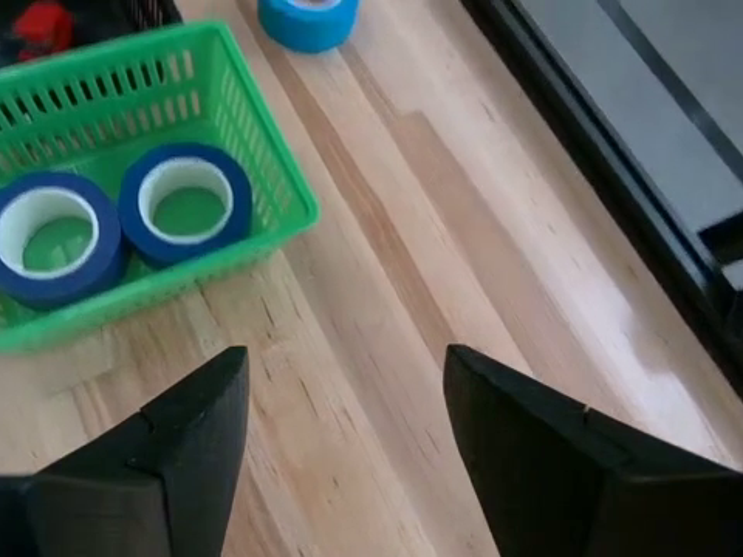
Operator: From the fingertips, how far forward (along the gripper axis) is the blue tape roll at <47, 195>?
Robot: 129 millimeters.
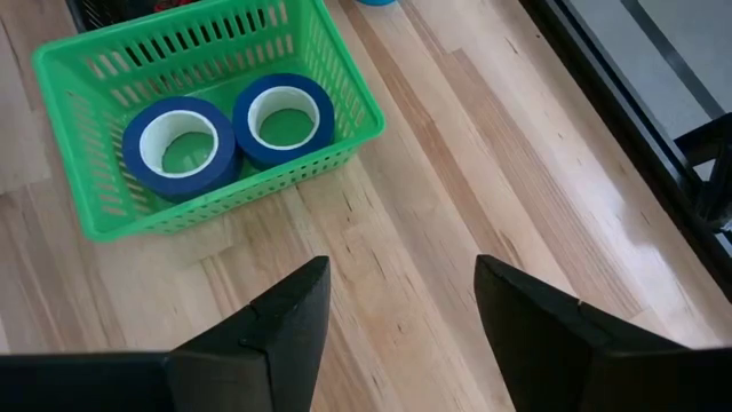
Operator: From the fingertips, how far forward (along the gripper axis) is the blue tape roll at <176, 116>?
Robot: 128 millimeters.
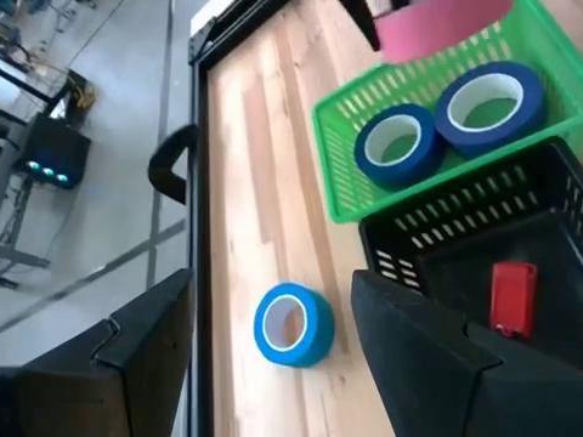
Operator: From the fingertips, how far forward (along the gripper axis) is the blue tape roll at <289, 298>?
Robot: 170 millimeters.
